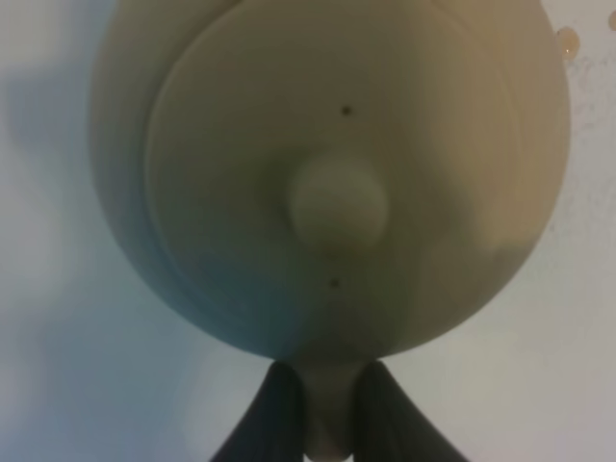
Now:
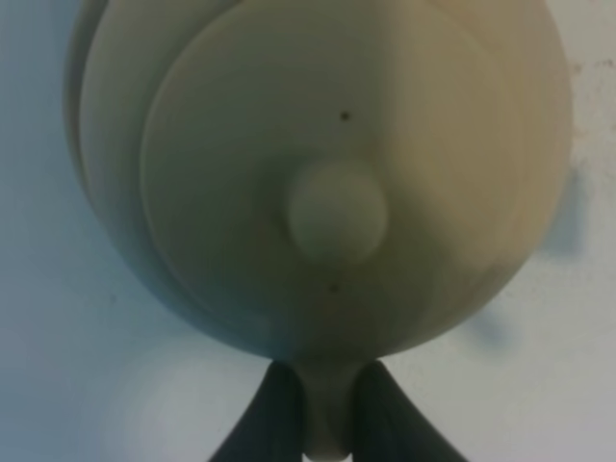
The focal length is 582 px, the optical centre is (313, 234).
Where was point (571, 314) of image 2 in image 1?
[529, 275]
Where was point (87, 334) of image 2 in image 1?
[165, 315]
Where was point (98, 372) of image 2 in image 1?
[175, 343]
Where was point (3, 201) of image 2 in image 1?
[99, 223]
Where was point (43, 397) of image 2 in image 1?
[138, 364]
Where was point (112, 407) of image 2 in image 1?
[187, 368]
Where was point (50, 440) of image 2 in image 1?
[145, 395]
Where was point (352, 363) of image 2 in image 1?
moved
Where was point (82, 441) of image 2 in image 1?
[168, 394]
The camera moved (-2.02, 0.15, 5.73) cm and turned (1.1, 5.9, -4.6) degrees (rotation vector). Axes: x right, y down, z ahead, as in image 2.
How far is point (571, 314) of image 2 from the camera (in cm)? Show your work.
In image 1: (529, 275)
Lens distortion: small
With the camera's turn undone = (529, 275) rotated by (-1.1, -5.9, 4.6) degrees = (459, 299)
Shift in x = 459 − 571 = -112 px
Pixels from centre = 459 − 313 = 146 px
Depth = (focal length × move right − pixels from centre × move ahead) ÷ shift = (582 × (-2.02) − 146 × 5.73) ÷ (-112) = (-1175.64 − 836.58) ÷ (-112) = -2012.22 ÷ (-112) = 18.0 cm
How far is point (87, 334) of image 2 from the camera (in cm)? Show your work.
In image 1: (165, 315)
Lens distortion: small
With the camera's turn undone = (165, 315) rotated by (-1.1, -5.9, 4.6) degrees = (92, 314)
Shift in y = 314 − 334 = -20 px
Pixels from centre = 314 − 234 = 80 px
Depth = (focal length × move down − pixels from centre × move ahead) ÷ shift = (582 × 0.15 − 80 × 5.73) ÷ (-20) = (87.3 − 458.4) ÷ (-20) = -371.1 ÷ (-20) = 18.6 cm
